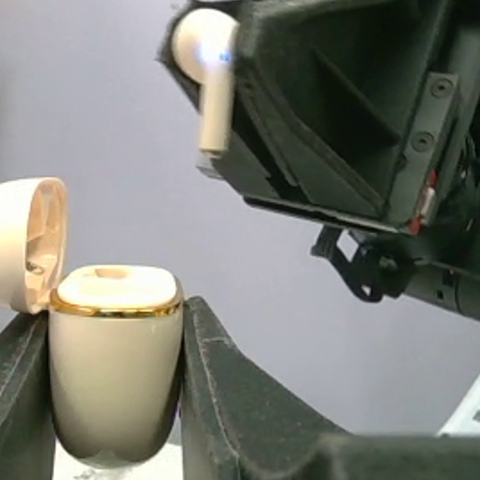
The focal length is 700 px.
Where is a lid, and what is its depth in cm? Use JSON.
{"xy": [11, 228], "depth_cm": 11.4}
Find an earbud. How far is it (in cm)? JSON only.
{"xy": [203, 38], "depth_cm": 14.8}
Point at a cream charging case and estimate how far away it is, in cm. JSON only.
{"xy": [115, 316], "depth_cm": 10.9}
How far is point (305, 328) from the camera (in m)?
0.741
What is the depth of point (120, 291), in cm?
11.9
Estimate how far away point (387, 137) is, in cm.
20.2
